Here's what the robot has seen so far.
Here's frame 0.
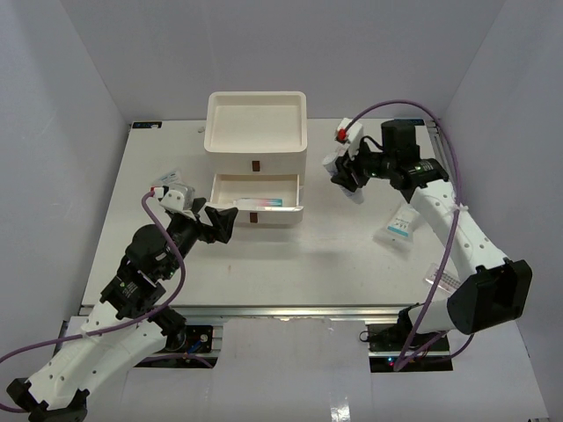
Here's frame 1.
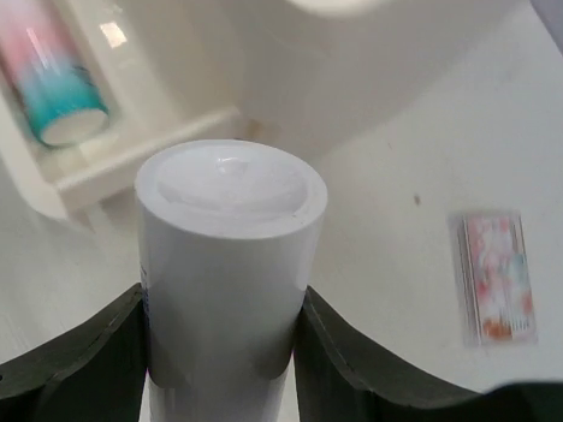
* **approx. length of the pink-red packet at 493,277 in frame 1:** 4.6 inches
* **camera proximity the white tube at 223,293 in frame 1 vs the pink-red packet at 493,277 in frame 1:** The white tube
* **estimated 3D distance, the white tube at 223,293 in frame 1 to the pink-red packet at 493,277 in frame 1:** 14.9 inches
